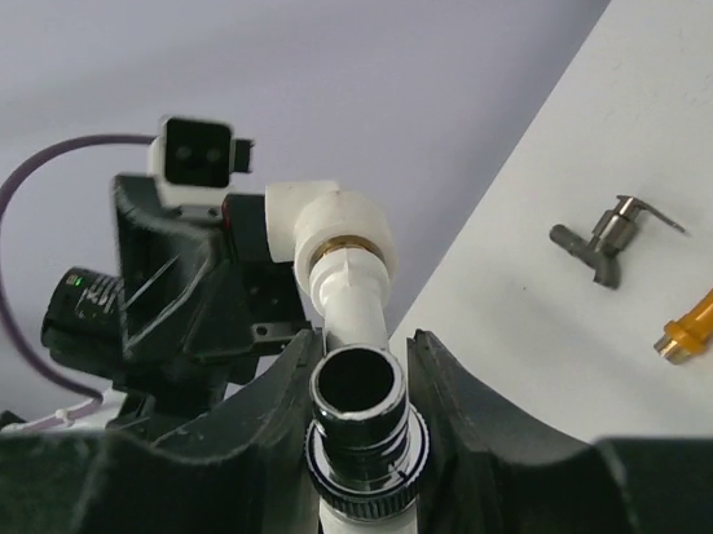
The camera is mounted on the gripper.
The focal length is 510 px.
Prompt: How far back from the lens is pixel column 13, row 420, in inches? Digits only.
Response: 18.6

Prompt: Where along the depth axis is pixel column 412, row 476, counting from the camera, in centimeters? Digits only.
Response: 10.3

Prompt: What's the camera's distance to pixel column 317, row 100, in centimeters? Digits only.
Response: 68.6

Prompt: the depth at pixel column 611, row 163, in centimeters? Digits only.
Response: 49.8

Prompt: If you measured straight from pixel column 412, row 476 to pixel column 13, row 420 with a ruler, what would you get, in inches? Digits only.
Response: 19.9

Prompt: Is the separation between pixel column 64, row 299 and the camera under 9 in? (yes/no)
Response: no

